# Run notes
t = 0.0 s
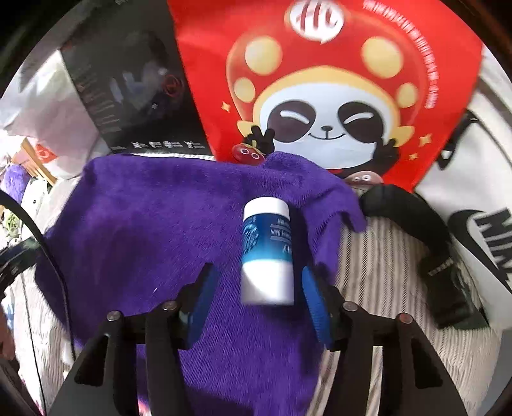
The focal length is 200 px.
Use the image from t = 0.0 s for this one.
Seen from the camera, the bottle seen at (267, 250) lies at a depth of 4.9 in.
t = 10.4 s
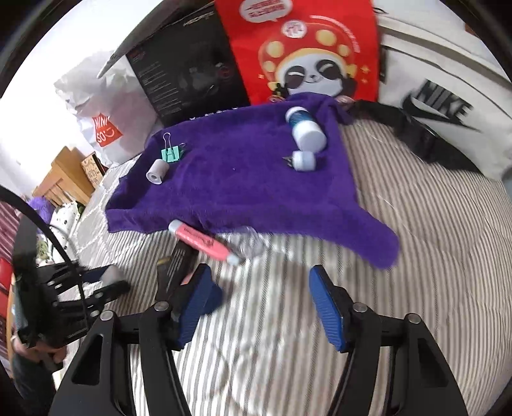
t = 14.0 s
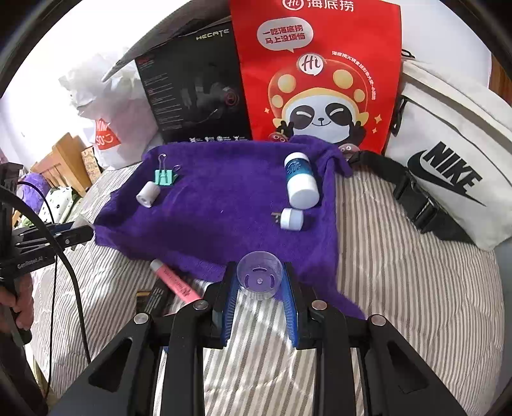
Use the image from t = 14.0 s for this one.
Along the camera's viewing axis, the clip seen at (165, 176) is 11.9 in out.
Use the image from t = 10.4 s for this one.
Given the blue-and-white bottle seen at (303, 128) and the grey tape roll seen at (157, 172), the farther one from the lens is the grey tape roll.
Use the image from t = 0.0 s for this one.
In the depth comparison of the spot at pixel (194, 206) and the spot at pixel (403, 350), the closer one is the spot at pixel (403, 350).
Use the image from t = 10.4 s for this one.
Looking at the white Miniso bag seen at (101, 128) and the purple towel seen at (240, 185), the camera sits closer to the purple towel.
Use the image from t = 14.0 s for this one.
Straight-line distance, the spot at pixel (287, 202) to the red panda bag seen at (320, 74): 7.3 in.
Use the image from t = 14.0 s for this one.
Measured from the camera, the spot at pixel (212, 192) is 11.0 in away.
